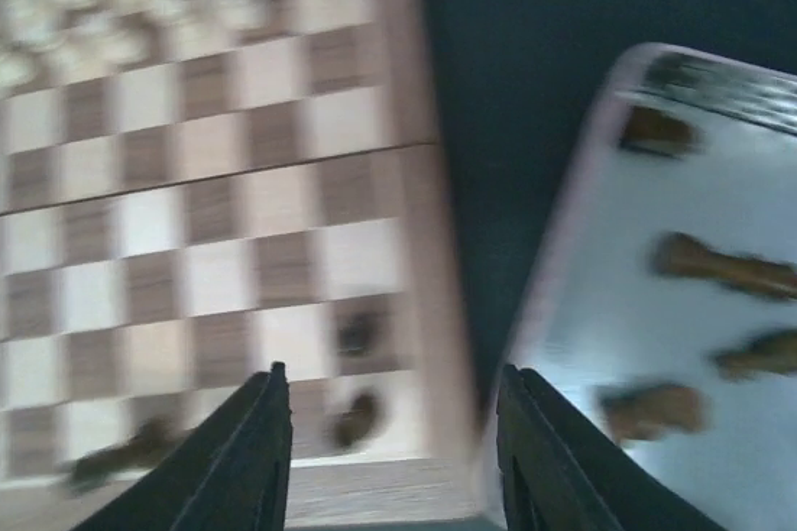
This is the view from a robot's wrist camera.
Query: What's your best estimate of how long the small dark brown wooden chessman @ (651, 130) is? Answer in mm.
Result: 28 millimetres.
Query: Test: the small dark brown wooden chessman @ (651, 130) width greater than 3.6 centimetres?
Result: No.
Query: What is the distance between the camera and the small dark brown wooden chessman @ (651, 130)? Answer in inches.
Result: 8.6 inches.
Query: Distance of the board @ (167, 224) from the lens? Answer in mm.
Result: 247 millimetres.
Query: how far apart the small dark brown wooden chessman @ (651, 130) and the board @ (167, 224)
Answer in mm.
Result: 204 millimetres.
